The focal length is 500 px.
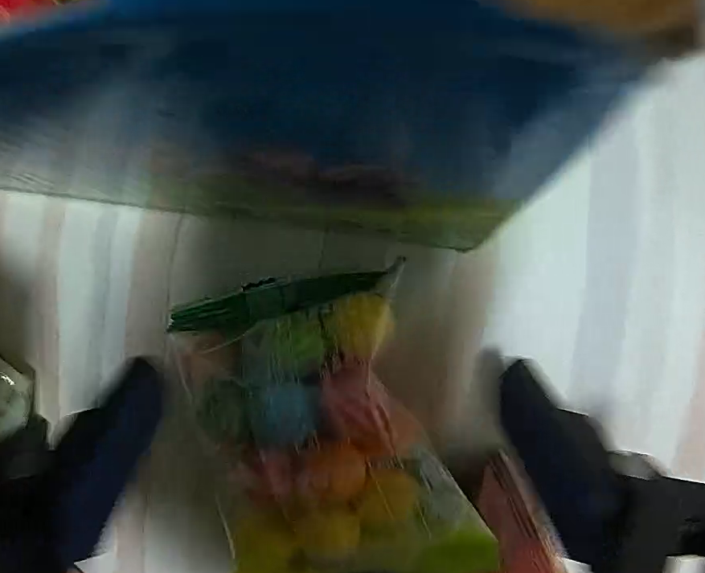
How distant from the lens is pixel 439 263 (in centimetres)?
16.8

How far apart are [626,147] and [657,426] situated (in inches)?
4.26

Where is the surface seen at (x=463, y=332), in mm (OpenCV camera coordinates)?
(38, 16, 169)

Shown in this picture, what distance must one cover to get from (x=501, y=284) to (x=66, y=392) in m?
0.18

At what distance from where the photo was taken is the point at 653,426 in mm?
162

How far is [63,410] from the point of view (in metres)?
0.18

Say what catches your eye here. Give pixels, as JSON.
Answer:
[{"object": "candy bag", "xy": [331, 440]}]

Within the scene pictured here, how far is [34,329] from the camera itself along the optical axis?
0.598ft

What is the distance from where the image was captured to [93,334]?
180 millimetres

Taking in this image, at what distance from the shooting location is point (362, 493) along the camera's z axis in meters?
0.14

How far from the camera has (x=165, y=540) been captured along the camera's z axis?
0.594 ft

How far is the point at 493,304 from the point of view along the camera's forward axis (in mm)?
168

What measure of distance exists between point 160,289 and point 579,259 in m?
0.15

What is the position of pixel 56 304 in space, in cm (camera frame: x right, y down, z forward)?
(-12.2, 1.0, 18.1)

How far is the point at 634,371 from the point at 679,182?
7.5 cm
